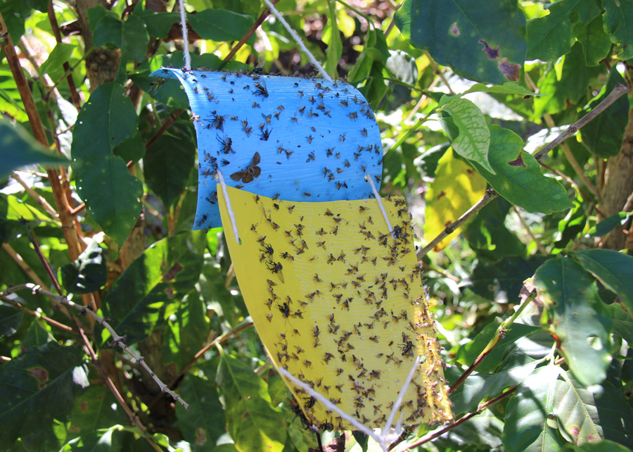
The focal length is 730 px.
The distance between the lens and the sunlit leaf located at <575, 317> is 48.4 cm.
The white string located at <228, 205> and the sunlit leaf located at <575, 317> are 24.5 cm apart.
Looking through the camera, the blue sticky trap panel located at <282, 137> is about 56.3 cm away.
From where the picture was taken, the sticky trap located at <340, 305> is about 53.4 cm away.
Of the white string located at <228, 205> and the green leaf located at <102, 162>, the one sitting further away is the green leaf.
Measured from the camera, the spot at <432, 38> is 57.0 cm away.
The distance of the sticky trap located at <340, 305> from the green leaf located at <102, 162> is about 24.7 cm.
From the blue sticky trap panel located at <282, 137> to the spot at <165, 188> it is 23.4 cm.
